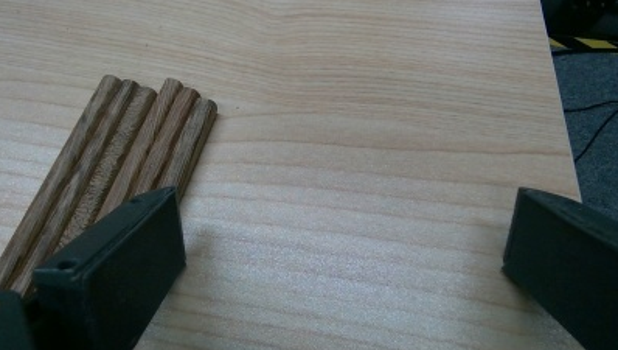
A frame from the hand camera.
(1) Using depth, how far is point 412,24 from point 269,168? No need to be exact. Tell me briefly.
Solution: In the real scene, point 412,24 and point 269,168 are separated by 0.09 m, point to point.
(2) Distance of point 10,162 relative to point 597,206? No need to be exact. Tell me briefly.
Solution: Point 10,162 lies at a distance from point 597,206 of about 0.96 m.
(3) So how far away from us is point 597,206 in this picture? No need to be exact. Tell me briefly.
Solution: Point 597,206 is at a depth of 0.73 m.
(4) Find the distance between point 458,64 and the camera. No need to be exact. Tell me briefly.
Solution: Measured from the camera, point 458,64 is 0.13 m away.
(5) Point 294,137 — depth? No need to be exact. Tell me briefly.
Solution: Point 294,137 has a depth from the camera of 0.12 m.
